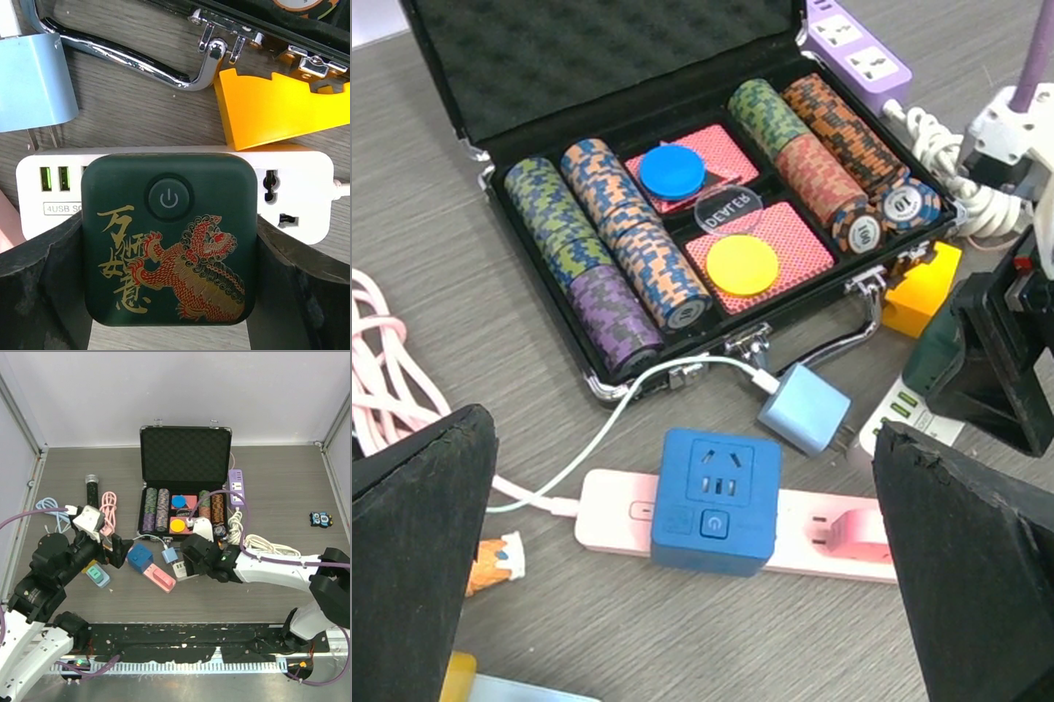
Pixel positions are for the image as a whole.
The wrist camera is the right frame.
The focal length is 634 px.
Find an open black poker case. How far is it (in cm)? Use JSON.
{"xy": [561, 59], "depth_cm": 45.9}
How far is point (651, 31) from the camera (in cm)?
48.0
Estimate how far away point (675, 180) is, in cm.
47.4
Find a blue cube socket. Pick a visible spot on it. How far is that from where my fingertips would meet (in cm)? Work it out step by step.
Where the fingertips would meet: pixel (685, 430), depth ≈ 14.9 cm
Blue cube socket: pixel (713, 498), depth ≈ 30.4 cm
Forward = object depth − fingertip depth = 30.4 − 14.9 = 15.5 cm
Right of the fingertips ≈ 1.0 cm
Down from the fingertips ≈ 5.2 cm
Total distance = √(forward² + right² + down²) = √(15.5² + 1.0² + 5.2²) = 16.4 cm
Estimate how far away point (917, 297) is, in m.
0.43
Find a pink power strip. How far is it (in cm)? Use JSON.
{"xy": [816, 537], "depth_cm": 35.7}
